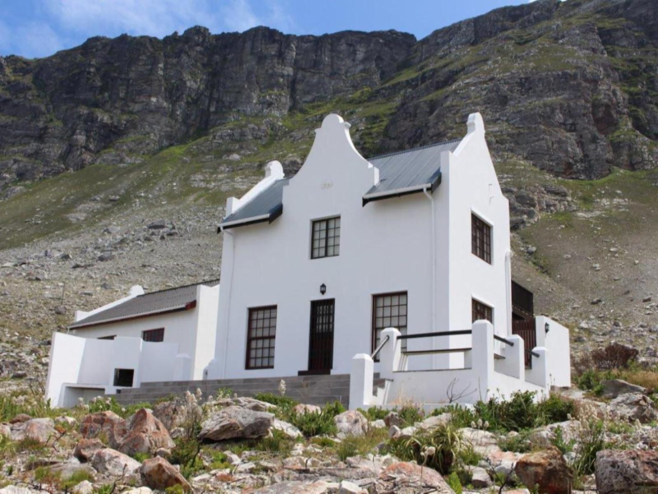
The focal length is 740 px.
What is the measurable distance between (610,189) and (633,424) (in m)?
71.4

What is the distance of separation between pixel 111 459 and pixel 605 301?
162 feet

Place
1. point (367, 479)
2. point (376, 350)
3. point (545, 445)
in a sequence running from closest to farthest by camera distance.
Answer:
point (367, 479) < point (545, 445) < point (376, 350)

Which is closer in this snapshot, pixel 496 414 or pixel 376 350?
pixel 496 414

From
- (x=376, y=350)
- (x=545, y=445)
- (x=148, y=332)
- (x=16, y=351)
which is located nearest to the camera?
(x=545, y=445)

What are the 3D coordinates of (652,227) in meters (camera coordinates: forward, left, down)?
(67.31, -29.22, -1.73)

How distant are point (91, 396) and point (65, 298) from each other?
25.2 meters

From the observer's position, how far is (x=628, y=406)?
14859 millimetres

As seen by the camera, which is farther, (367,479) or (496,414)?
(496,414)

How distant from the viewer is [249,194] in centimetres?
2659

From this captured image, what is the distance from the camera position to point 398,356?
1828cm

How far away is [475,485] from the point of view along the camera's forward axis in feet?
30.9

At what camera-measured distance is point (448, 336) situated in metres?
19.4

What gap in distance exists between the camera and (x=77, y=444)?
1098cm

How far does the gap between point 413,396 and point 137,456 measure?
313 inches

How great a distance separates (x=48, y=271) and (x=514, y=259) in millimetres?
38790

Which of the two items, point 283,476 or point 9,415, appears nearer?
point 283,476

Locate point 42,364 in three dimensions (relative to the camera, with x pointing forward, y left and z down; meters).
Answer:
(36.84, 14.20, 5.83)

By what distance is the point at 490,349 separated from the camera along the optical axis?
16.6 m

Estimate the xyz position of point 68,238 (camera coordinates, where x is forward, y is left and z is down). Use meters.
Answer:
(79.38, 27.79, -0.94)

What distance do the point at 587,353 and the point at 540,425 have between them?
25418 millimetres

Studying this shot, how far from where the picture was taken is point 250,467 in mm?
10219

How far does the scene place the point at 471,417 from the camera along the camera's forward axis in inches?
526
